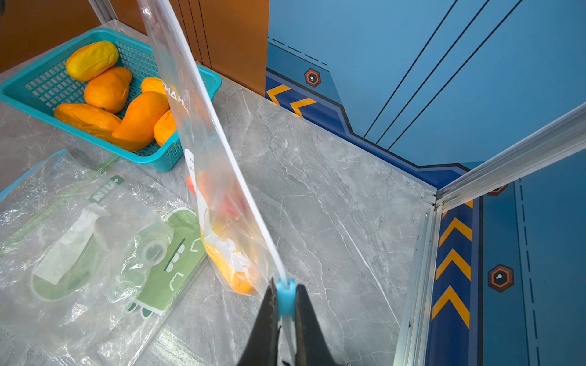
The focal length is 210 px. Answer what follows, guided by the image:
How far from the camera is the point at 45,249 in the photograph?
37.1 centimetres

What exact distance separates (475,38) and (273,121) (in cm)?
43.2

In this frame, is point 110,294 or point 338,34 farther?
point 338,34

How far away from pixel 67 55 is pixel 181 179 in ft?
1.20

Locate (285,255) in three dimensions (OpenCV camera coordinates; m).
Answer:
(-0.002, 0.147, 0.424)

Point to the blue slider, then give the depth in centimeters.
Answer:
(285,299), 8.4 centimeters

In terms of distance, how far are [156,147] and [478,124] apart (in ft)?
2.33

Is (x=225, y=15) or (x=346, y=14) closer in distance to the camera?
(x=346, y=14)

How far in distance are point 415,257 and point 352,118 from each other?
35.2cm

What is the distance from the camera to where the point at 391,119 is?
504 mm

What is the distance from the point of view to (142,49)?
502 millimetres

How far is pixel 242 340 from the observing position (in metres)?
0.35

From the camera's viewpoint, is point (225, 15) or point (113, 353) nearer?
point (113, 353)

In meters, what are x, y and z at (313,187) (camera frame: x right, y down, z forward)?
(0.066, 0.019, 0.506)

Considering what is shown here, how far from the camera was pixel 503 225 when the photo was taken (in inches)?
15.56

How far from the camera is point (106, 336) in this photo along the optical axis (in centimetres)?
33.0

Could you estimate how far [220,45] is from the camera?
58.8 centimetres

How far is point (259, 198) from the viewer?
472 millimetres
